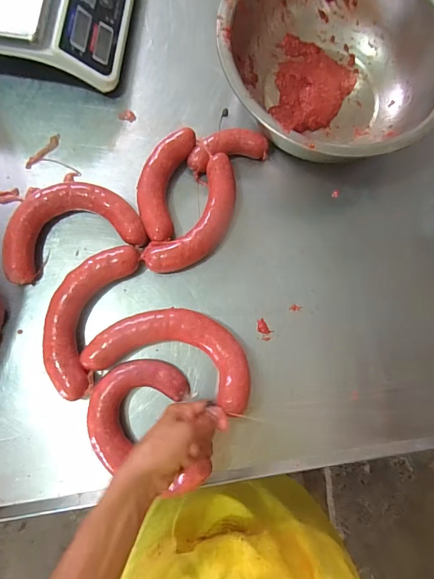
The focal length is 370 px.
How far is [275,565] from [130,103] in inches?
26.61

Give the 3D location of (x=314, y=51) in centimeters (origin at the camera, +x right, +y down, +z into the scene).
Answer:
(16.4, -39.5, 61.4)

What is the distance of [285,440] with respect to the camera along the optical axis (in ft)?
1.691

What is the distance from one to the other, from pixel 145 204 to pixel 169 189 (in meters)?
0.059

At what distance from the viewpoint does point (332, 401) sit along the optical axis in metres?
0.525

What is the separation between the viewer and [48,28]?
1.713 ft

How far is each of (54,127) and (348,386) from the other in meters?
0.600

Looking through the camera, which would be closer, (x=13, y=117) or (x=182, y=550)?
(x=182, y=550)

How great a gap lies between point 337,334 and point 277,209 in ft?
0.706

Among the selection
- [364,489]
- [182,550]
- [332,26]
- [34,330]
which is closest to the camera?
[182,550]

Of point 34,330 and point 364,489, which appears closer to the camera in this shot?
point 34,330

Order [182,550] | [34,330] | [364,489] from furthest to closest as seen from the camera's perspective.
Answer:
[364,489] > [34,330] > [182,550]

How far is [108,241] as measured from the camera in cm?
56.8

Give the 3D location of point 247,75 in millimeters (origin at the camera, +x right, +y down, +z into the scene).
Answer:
(50, -341, 595)

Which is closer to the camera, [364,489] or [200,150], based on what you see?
[200,150]

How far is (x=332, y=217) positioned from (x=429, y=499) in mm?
1225

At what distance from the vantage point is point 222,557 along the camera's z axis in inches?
16.63

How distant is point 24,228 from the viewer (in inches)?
20.93

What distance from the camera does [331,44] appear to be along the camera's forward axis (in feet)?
2.045

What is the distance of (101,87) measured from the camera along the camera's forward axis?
57.4 cm

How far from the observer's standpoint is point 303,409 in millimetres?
528

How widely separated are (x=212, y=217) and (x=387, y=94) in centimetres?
36.6

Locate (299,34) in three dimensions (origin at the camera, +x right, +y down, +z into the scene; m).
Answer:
(0.139, -0.426, 0.619)
